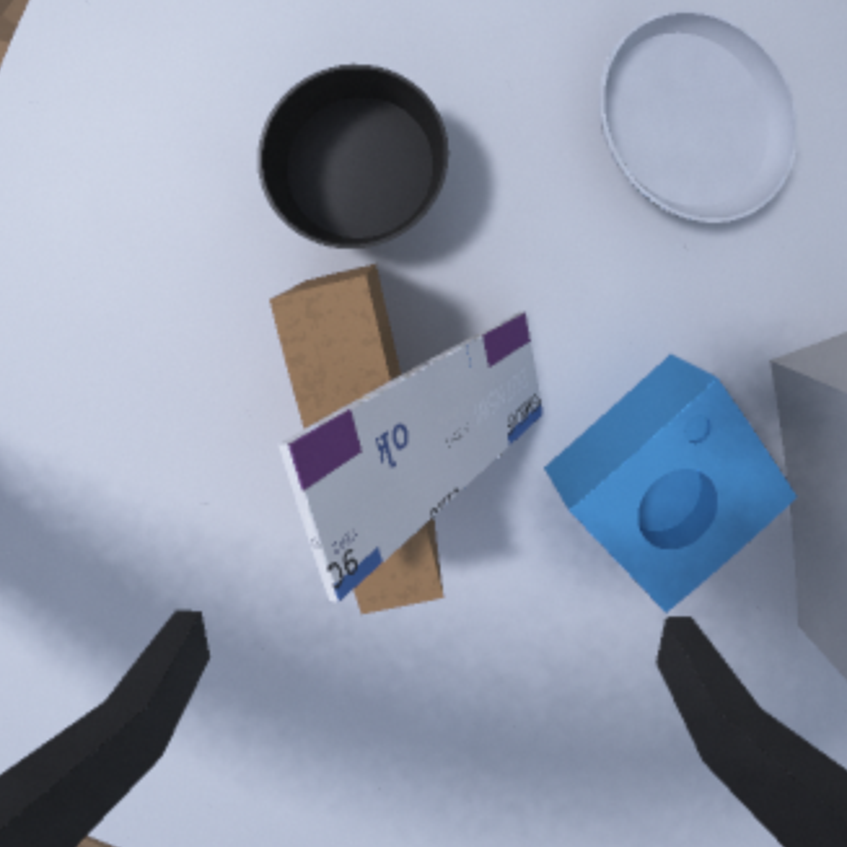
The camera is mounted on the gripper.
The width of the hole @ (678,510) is 0.039 m.
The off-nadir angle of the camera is 17°.
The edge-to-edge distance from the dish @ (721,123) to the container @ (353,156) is 0.070 m.
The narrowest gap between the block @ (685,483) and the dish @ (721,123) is 0.065 m.
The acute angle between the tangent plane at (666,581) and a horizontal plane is 0°.
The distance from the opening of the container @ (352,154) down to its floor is 0.043 m.
